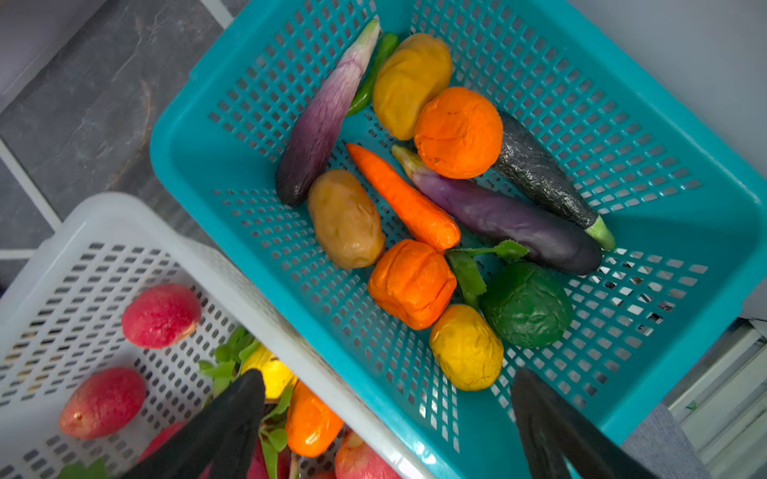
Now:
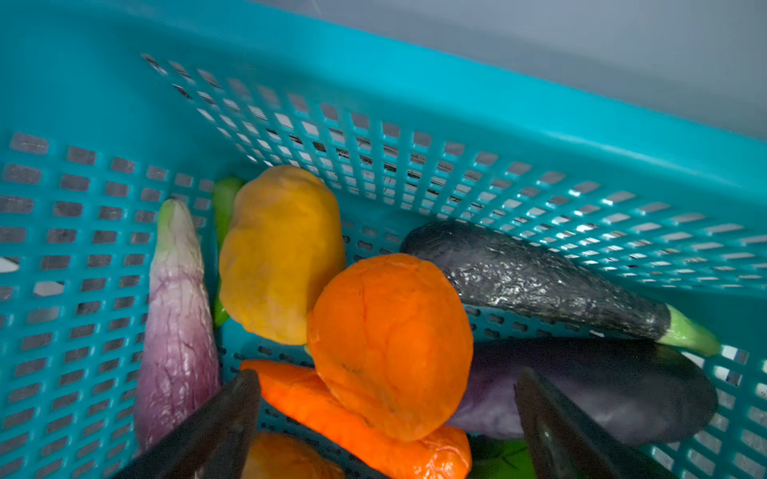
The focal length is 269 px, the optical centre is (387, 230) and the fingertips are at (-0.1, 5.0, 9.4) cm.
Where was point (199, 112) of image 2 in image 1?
out of view
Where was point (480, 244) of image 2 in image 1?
[515, 131]
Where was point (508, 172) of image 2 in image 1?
[556, 67]
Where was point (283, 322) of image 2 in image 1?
[406, 107]
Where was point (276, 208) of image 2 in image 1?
[431, 49]
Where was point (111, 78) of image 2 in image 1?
out of view
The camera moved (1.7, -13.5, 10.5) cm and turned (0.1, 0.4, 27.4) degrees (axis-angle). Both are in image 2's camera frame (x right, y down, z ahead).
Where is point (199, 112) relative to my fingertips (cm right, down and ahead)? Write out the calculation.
Match in image 1: out of view, so can't triangulate
Estimated depth ≈ 12.3 cm
Right of the camera ≈ -8.6 cm
Down from the camera ≈ -5.1 cm
From the fingertips = (right, down, depth) - fingertips = (-8.6, -5.1, 12.3) - (-0.1, 5.0, 9.4) = (-8.5, -10.1, 2.9) cm
Is that point where the fingertips would close? no
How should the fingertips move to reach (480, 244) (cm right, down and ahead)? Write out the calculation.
Match in image 1: (515, 131)
Lens distortion: small
With the camera's turn undone = (515, 131) rotated by (-0.1, -0.4, -27.4) degrees = (453, 85)
Shift in y = 85 - 244 = -159 px
Pixels from centre = 85 - 230 = -145 px
Depth = (focal length × move down - pixels from centre × move ahead) / shift = (269 × (-13.5) - (-145) × 10.5) / (-159) = (-3631.5 - (-1522.5)) / (-159) = -2109 / (-159) = 13.3 cm
Right of the camera = (x - centre x) × depth / focal length = (480 - 387) × 13.3 / 269 = 4.6 cm
Down from the camera = (y - centre y) × depth / focal length = (244 - 230) × 13.3 / 269 = 0.7 cm
From the fingertips = (right, down, depth) - fingertips = (4.6, 0.7, 13.3) - (-0.1, 5.0, 9.4) = (4.7, -4.3, 3.9) cm
Is that point where the fingertips would close? no
